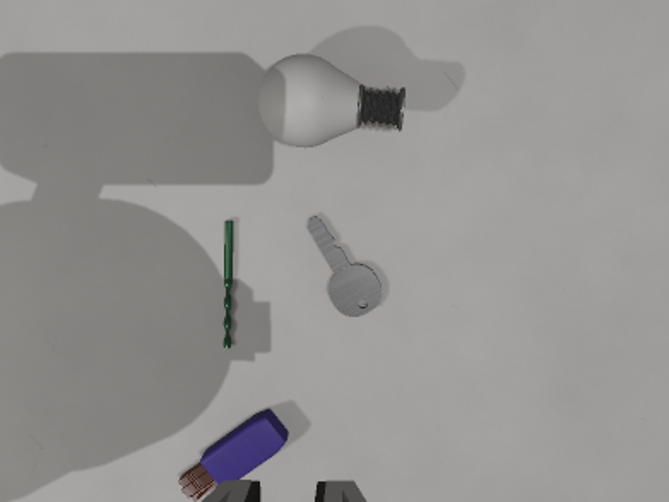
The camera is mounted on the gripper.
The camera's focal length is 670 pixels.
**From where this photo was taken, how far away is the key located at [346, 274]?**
~27.6 cm

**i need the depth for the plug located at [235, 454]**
~28.3 cm

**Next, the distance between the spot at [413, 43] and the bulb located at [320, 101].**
~5.3 cm

